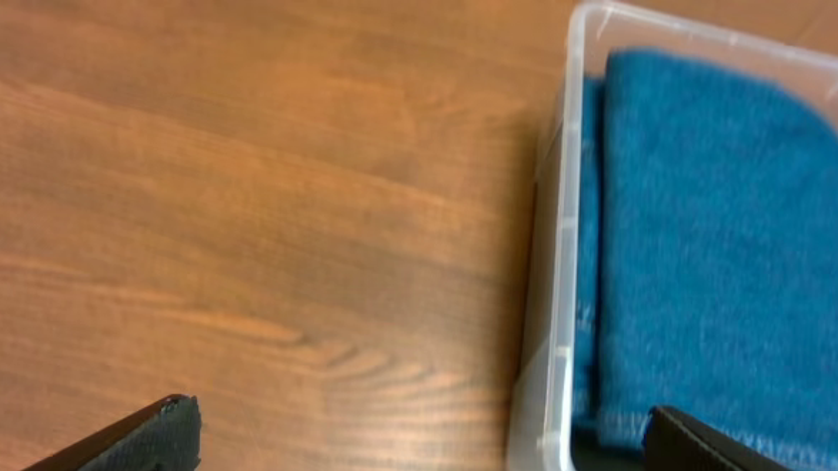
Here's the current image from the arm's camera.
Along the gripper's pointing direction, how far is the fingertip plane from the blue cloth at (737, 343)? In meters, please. roughly 0.156 metres
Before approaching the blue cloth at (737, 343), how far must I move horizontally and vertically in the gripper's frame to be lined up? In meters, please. 0.192 metres right, 0.096 metres down
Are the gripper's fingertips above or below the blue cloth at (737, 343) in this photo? below
